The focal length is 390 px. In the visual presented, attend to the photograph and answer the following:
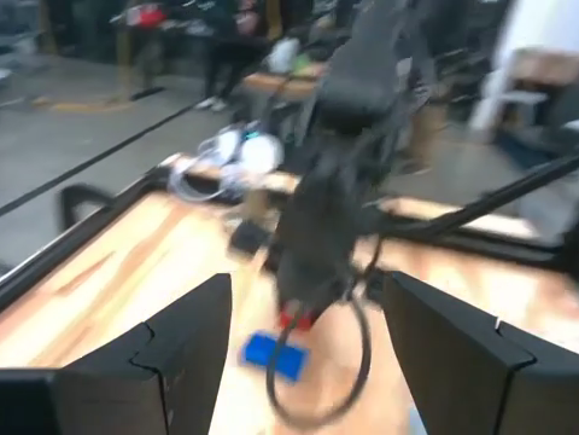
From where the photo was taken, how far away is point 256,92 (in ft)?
6.538

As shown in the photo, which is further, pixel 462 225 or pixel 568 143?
pixel 568 143

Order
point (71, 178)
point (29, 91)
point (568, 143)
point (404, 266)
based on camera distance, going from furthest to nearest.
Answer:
point (29, 91)
point (71, 178)
point (568, 143)
point (404, 266)

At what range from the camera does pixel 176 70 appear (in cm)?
488.5

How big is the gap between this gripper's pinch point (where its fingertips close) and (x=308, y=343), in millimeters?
361

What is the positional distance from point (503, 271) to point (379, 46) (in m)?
0.469

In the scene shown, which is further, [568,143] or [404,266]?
[568,143]

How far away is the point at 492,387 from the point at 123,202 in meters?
0.670

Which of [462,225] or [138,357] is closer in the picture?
[138,357]

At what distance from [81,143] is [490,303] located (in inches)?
137.26

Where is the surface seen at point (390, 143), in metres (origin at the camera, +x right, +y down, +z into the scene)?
(0.083, -0.061, 0.327)

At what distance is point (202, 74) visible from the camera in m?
4.864

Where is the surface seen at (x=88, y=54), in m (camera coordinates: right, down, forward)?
(-2.562, -2.069, 4.878)

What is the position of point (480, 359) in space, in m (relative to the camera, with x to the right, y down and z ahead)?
(0.032, 0.024, 0.066)

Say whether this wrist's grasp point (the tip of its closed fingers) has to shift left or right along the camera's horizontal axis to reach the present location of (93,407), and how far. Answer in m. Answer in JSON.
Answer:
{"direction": "left", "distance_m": 0.027}

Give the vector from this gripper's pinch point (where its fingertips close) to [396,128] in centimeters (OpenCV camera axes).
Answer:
(8.2, -9.4, 21.8)

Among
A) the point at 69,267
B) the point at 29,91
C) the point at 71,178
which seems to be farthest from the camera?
the point at 29,91

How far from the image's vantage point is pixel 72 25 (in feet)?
15.651

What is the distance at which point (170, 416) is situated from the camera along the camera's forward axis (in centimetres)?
6.0

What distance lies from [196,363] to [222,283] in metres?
0.026

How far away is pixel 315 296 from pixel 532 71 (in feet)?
13.891

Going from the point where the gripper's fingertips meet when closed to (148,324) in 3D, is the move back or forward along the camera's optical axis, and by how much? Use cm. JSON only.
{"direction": "back", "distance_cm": 3.8}

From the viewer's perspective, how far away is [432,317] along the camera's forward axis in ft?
0.264

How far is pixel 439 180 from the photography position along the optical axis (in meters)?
3.208

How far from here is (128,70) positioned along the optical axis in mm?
4907

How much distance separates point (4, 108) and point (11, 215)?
89.64 inches

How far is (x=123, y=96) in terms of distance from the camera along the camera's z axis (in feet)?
15.364
